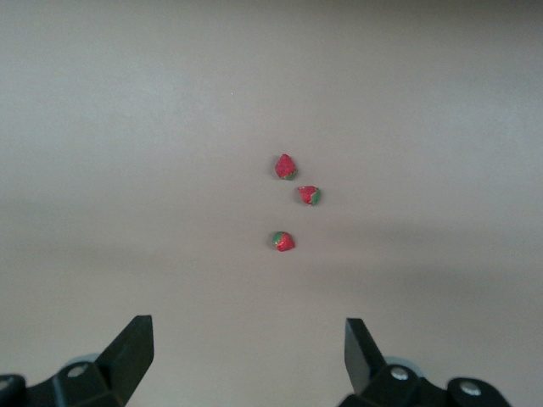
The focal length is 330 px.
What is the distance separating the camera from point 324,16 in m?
0.503

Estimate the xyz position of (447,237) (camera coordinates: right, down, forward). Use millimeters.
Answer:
(291, 55, 546)

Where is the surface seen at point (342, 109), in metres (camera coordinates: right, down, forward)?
(0.109, -0.152, 0.523)

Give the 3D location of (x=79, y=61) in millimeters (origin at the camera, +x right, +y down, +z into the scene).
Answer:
(-319, -236, 534)

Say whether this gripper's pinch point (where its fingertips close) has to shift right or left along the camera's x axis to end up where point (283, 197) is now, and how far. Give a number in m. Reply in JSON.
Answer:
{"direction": "right", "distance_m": 0.028}

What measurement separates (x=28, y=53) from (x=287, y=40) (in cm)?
42.6

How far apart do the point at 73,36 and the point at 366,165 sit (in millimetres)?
522

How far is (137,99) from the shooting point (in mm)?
538

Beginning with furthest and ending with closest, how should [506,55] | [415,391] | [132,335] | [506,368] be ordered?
[506,368]
[506,55]
[132,335]
[415,391]

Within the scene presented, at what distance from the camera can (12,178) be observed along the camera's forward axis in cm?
57.1

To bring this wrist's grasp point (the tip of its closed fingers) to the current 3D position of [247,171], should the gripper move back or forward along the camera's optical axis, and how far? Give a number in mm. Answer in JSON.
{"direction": "forward", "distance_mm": 383}

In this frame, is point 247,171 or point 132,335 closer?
point 132,335

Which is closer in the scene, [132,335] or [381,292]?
[132,335]

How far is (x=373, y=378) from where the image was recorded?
0.107 metres

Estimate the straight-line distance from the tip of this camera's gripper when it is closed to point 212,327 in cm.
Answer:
47.2

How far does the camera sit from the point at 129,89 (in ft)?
1.760

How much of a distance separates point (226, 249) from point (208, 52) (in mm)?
326

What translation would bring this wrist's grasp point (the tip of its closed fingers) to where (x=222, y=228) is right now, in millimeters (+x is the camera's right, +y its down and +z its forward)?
(-77, -19, 401)

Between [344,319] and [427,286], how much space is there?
6.01 inches

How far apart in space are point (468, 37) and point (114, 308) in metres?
0.747

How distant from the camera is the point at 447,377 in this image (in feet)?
1.919

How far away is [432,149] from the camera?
1.722ft

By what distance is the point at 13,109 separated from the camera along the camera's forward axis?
552mm

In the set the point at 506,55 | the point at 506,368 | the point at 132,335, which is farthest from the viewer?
the point at 506,368

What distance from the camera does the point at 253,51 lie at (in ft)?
1.694

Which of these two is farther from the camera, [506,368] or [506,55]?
[506,368]

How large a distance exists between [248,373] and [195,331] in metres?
0.125
